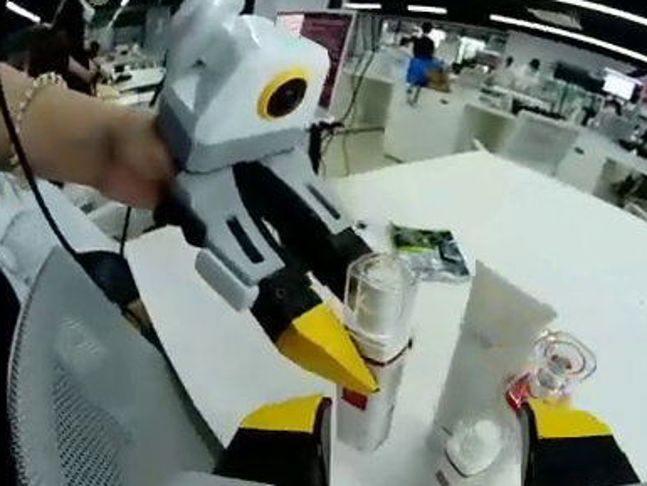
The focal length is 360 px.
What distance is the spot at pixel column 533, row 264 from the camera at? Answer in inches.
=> 21.4 inches or so.
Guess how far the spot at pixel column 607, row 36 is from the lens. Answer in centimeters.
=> Approximately 354.8 centimeters.
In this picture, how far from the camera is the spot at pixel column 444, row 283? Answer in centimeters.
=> 49.5 centimeters, roughly.
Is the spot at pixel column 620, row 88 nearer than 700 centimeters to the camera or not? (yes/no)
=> Yes
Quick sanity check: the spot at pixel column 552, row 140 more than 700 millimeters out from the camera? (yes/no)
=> Yes
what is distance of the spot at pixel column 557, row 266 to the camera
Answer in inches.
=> I'd estimate 21.2 inches.
